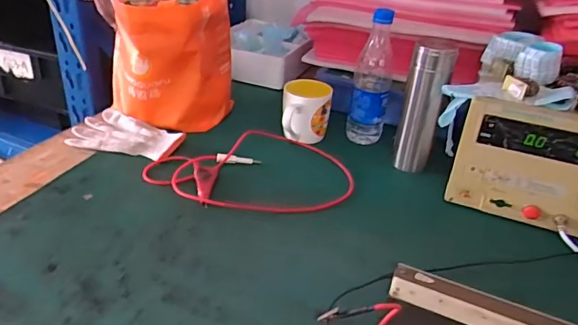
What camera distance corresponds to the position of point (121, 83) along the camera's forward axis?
80.8 centimetres

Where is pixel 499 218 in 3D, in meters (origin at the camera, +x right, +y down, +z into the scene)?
(0.298, 0.079, 0.682)

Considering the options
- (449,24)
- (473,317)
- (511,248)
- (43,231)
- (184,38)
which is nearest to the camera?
(473,317)

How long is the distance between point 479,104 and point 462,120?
0.144 feet

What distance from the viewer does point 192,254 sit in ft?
1.870

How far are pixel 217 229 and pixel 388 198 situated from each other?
0.869 ft

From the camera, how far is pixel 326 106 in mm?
795

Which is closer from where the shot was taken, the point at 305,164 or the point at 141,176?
the point at 141,176

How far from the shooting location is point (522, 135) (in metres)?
0.611

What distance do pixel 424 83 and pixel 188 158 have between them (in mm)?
377

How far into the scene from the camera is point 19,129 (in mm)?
1136

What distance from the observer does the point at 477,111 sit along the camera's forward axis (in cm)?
61.6

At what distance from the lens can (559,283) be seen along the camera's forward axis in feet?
1.988

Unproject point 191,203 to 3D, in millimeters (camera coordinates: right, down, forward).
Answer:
(-135, 57, 651)

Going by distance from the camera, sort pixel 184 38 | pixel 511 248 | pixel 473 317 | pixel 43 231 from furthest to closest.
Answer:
pixel 184 38
pixel 511 248
pixel 43 231
pixel 473 317

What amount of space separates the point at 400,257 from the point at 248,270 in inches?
7.46

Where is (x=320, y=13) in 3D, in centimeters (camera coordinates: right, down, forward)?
(6.6, -31.2, 98.4)

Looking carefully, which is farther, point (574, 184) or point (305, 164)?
point (305, 164)

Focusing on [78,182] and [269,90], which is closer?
[78,182]

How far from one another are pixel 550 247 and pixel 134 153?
61.3cm

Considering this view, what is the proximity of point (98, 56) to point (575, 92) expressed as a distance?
30.36 inches

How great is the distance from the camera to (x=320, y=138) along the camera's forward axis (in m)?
0.830

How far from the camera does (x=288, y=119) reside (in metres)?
0.764
